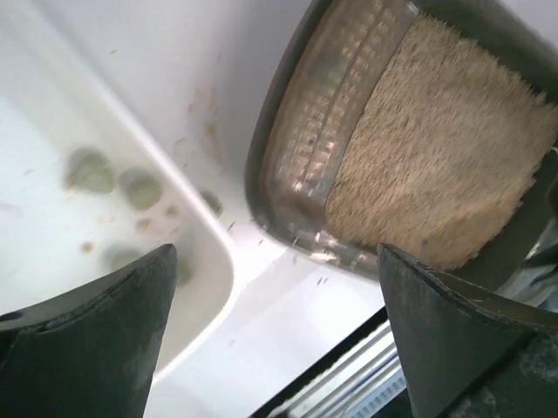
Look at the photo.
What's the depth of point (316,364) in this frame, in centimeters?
43.5 centimeters
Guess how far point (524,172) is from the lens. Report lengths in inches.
15.2 inches
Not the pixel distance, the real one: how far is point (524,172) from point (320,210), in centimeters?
27.1 centimeters
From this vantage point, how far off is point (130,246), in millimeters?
319 millimeters
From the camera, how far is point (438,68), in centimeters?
33.0 centimeters
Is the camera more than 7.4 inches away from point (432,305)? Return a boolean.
false
